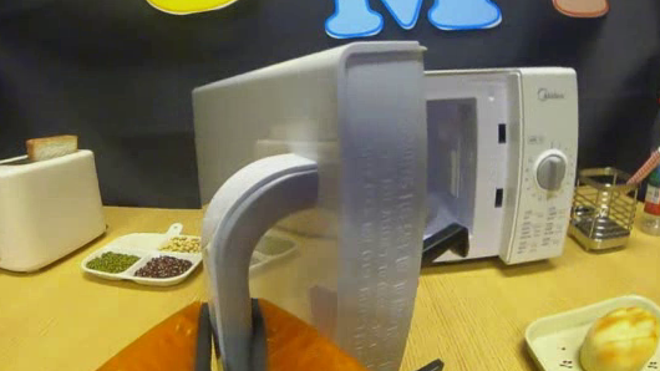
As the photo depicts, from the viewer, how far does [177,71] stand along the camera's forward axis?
0.740 metres

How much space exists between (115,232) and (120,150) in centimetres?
25.1

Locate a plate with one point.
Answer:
(561, 346)

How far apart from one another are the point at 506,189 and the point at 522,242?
0.221ft

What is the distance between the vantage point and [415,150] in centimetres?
11.7

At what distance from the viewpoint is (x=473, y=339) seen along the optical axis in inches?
12.27

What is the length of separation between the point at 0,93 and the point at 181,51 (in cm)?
52.1

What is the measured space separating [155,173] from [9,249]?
406 mm

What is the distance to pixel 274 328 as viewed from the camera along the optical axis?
12.1cm

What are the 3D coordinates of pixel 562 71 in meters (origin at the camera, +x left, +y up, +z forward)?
(-0.248, 0.121, 0.357)

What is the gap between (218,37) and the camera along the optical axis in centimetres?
72.2

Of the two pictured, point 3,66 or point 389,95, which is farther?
point 3,66

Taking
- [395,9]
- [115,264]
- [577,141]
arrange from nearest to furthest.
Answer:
[577,141]
[115,264]
[395,9]

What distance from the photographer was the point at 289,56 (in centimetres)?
72.6

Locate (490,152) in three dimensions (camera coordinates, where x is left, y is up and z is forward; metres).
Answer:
(-0.172, 0.035, 0.410)

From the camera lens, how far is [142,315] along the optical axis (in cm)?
36.7

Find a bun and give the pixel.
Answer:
(618,342)

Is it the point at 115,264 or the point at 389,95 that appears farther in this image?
the point at 115,264

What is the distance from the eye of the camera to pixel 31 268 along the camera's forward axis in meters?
0.434

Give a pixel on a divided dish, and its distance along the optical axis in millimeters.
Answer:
(148, 259), 487 millimeters
